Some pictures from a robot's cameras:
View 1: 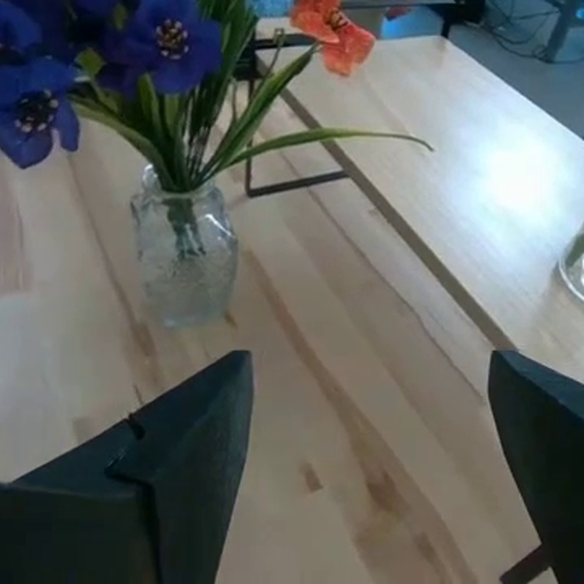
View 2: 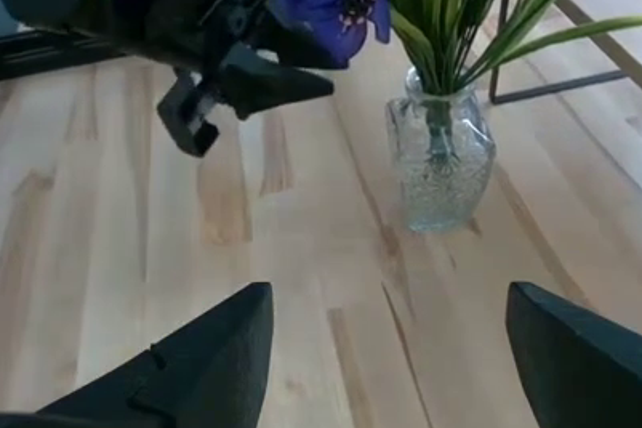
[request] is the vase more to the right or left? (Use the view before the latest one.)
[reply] left
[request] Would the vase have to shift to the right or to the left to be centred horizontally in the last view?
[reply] left
